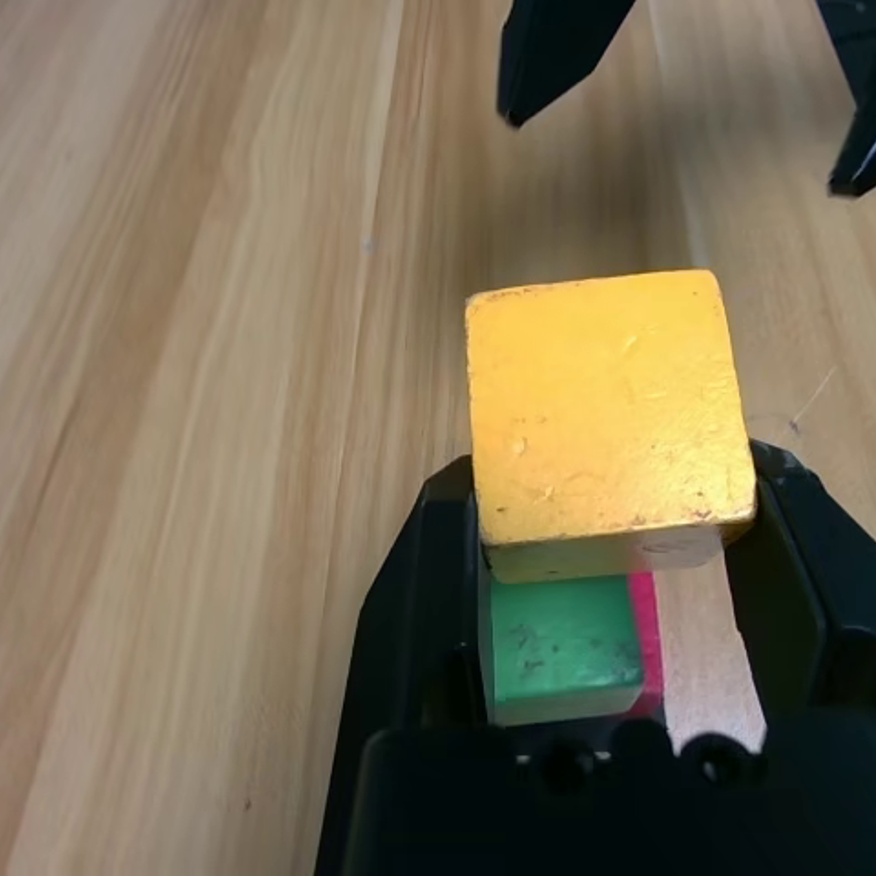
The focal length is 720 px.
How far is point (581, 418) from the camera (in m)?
0.108
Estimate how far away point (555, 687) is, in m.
0.146
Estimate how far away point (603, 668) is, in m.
0.149
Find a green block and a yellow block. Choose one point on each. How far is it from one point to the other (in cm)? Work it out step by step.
Green block: pixel (555, 685), depth ~ 14.6 cm
Yellow block: pixel (612, 464), depth ~ 10.5 cm
Offset in the image plane ~ 4.6 cm
Depth offset = 14.6 - 10.5 = 4.1 cm
Distance = sqrt(offset in the image plane**2 + depth offset**2) = sqrt(4.6**2 + 4.1**2) = 6.2 cm
